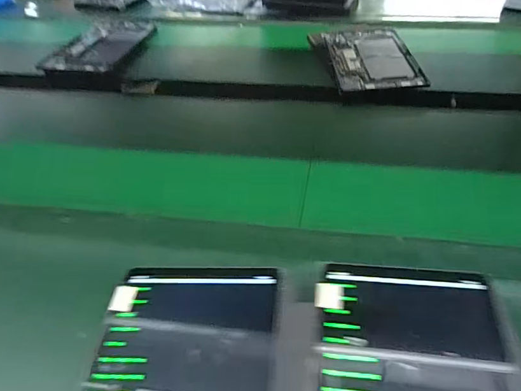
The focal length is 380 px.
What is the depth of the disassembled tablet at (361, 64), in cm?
80.6
